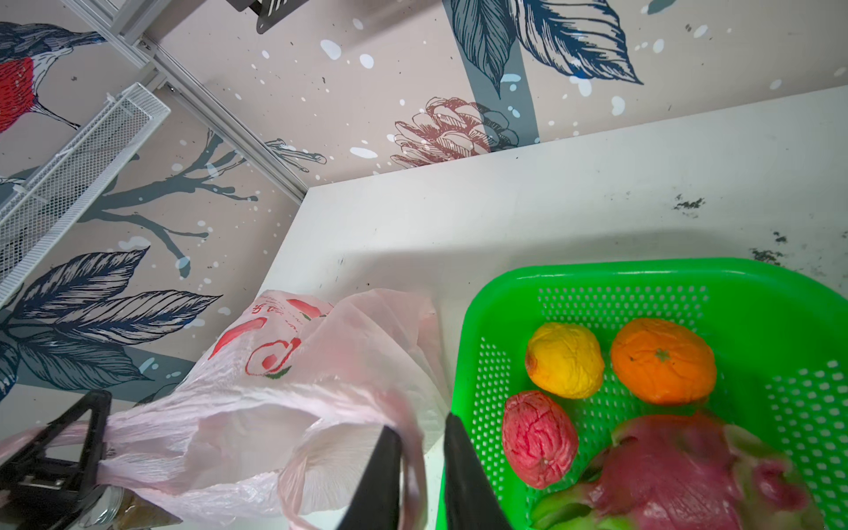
For alignment with the smooth yellow citrus, the direction of travel is right.
For alignment with the dragon fruit seen at (684, 473), the direction of travel is right.
The vertical component of the dragon fruit seen at (684, 473)'s offset from the gripper axis, in the wrist image, is 0.111 meters down.
Counting only the direction the gripper points, the dragon fruit seen at (684, 473) is ahead of the jaw tips by 0.048 meters.
The fingertips would draw even with the smooth yellow citrus after a forward move of 0.140 meters.
